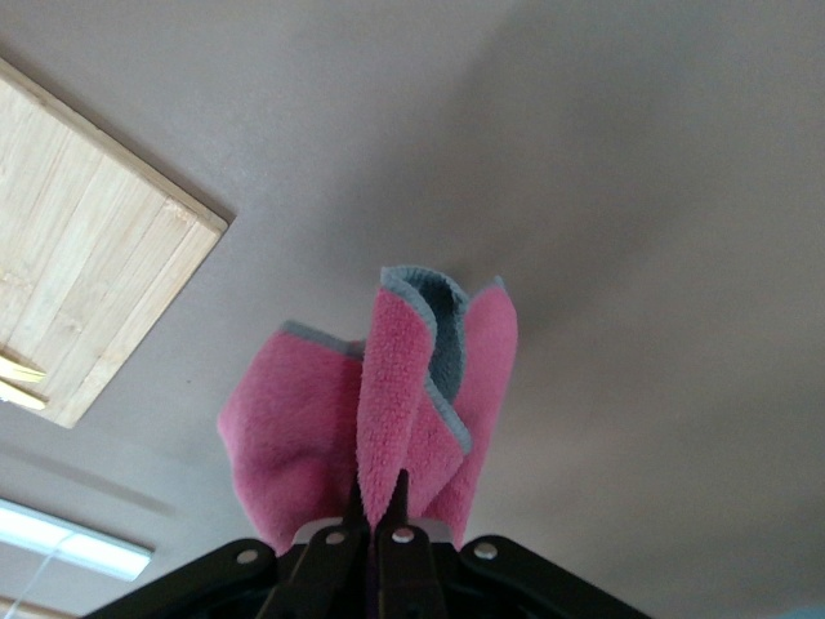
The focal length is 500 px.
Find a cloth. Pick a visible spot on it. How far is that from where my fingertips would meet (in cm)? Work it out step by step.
Where the fingertips would meet: pixel (382, 493), depth ≈ 16.4 cm
Cloth: pixel (325, 409), depth ≈ 17.1 cm
Forward = object depth - fingertip depth = 17.1 - 16.4 = 0.7 cm
Right of the fingertips ≈ -2.0 cm
Down from the fingertips ≈ -2.6 cm
Distance = √(forward² + right² + down²) = √(0.7² + (-2.0)² + (-2.6)²) = 3.4 cm
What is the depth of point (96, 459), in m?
0.575
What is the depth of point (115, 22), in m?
0.285
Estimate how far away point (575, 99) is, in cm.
29.0
